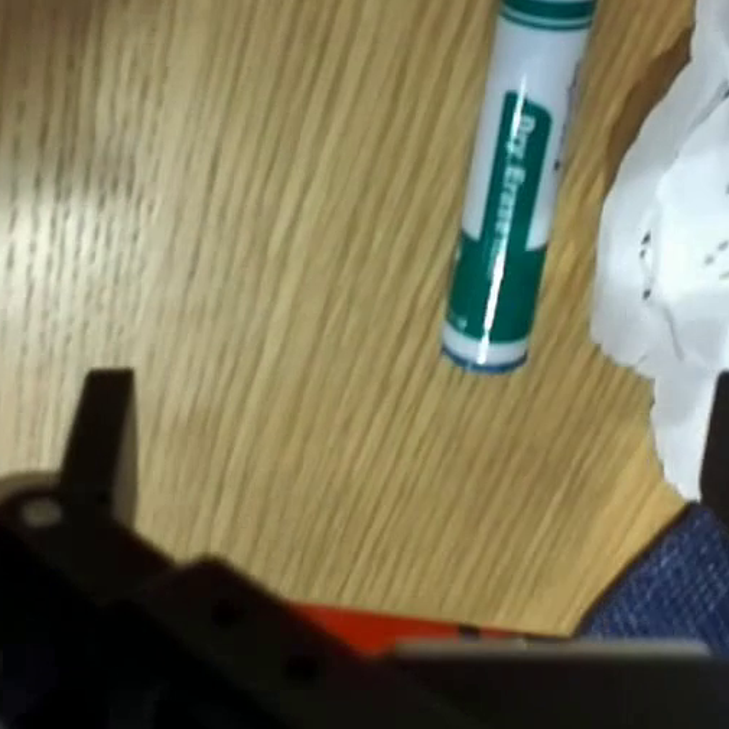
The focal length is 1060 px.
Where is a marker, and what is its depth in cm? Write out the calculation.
Pixel: (514, 143)
Edge pixels: (489, 57), (578, 73)
Size in pixels = √((578 - 489)² + (73 - 57)²) = 90 px
Actual size ≈ 1.7 cm
Depth = focal length × actual size / size in pixels = 1060 × 1.7 / 90 = 20.0 cm
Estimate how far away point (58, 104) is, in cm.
21.1
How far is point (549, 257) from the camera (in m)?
0.235
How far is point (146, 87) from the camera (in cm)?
21.0
